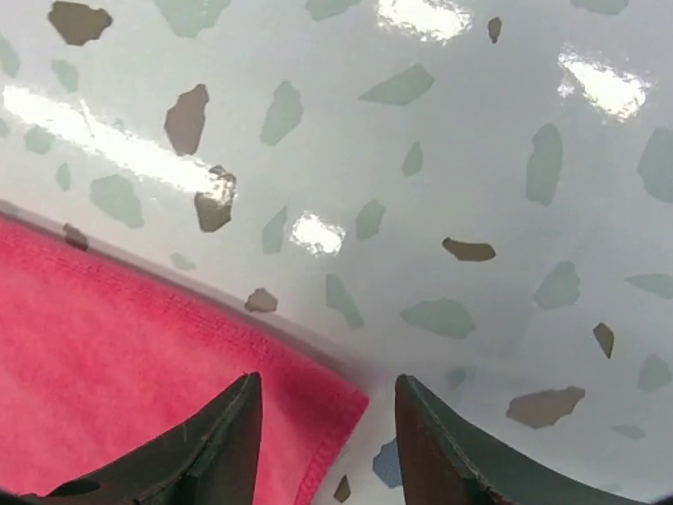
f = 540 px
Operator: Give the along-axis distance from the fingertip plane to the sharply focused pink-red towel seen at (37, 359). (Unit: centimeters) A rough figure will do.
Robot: 4 cm
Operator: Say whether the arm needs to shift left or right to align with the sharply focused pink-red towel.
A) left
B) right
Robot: A
